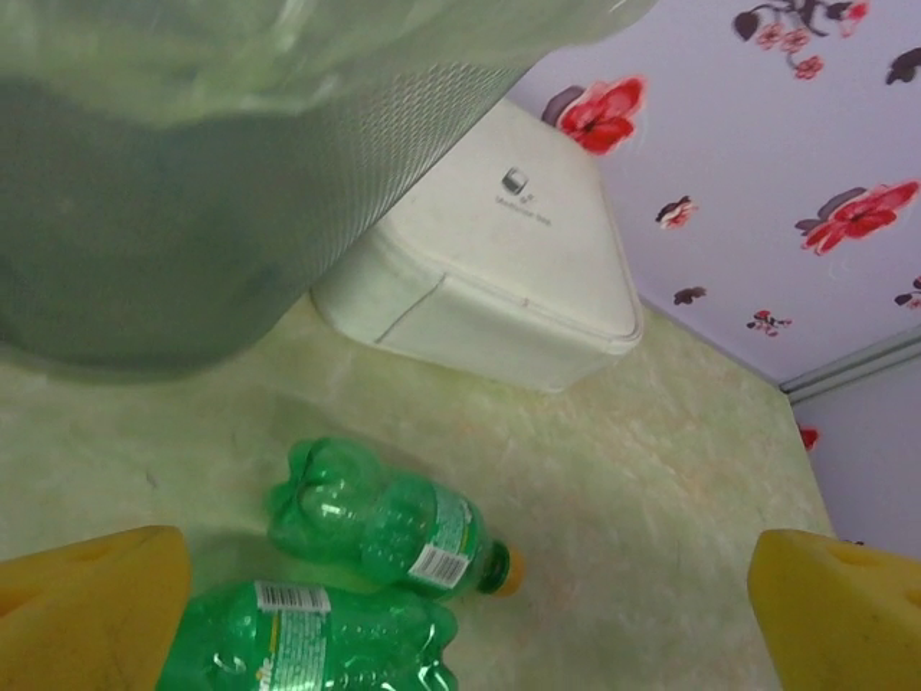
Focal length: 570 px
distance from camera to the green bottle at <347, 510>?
0.26 metres
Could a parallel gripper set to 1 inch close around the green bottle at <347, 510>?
No
